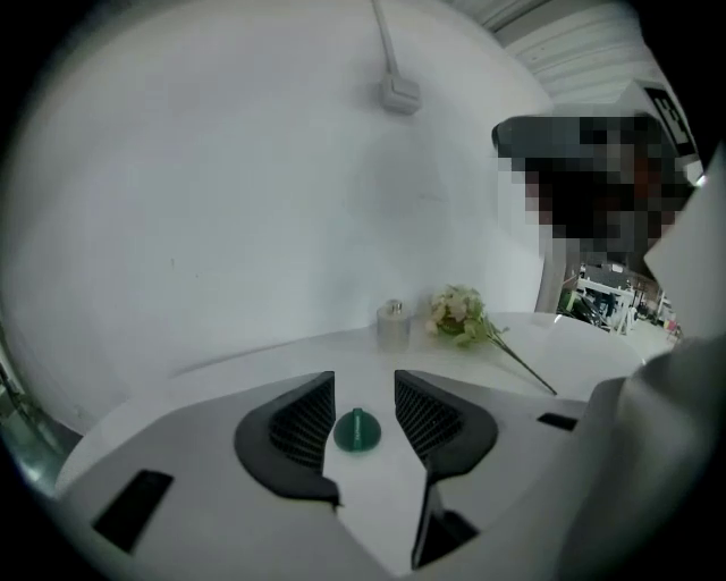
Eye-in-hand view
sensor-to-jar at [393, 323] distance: 0.326 m
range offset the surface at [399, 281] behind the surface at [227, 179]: 0.179 m
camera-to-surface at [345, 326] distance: 0.401 m
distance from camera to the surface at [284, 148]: 0.253 m
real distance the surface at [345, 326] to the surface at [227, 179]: 0.395 m
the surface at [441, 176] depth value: 0.372 m
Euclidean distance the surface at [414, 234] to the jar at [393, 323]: 0.221 m
